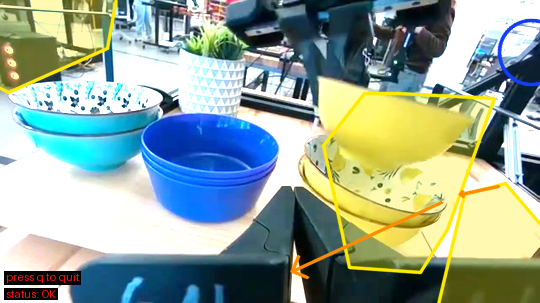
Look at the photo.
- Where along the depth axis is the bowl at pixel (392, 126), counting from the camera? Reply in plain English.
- It's roughly 0.175 m from the lens.
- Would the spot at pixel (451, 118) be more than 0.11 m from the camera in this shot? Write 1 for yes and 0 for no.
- 1
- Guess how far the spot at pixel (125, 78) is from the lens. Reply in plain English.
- Roughly 3.067 m from the viewpoint.
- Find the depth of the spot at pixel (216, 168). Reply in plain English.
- Around 0.291 m.
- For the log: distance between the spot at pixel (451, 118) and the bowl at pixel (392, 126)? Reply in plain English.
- 0.034 m or so.
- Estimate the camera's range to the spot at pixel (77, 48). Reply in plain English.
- The depth is 3.444 m.
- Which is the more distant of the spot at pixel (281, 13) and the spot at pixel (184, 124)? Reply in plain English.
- Looks like the spot at pixel (184, 124).
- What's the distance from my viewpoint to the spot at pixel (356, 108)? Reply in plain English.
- Maybe 0.183 m.
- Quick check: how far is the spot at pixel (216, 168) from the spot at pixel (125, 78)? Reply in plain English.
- ~3.315 m
